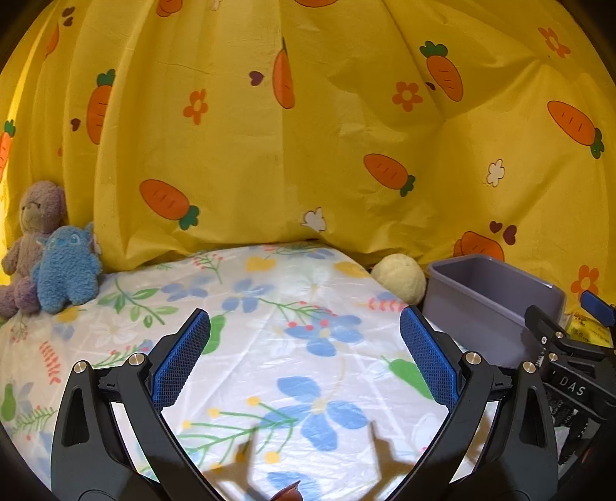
is the camera less than 0.19 meters away from the yellow curtain at pixel (308, 135)

No

Depth of the bed at pixel (270, 308) from the viewer? No need to be exact.

~0.36 meters

is the point at (441, 374) more distant from the lens than the point at (370, 232)

No

